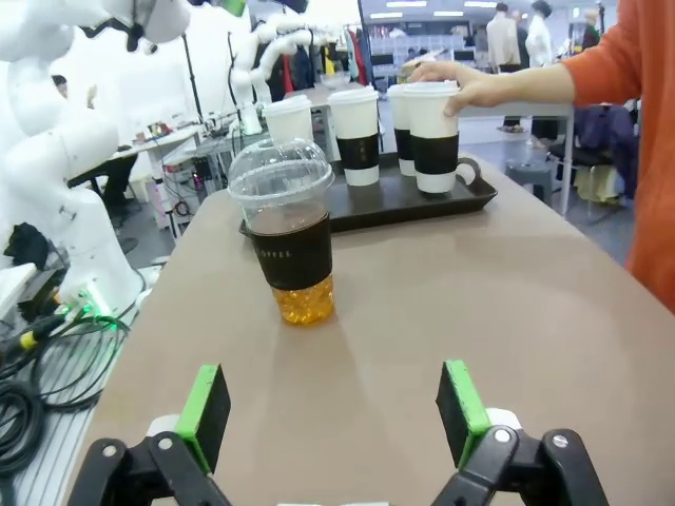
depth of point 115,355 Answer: 580 mm
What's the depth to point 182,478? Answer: 77 mm
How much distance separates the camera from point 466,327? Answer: 342 mm
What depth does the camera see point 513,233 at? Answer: 479 mm
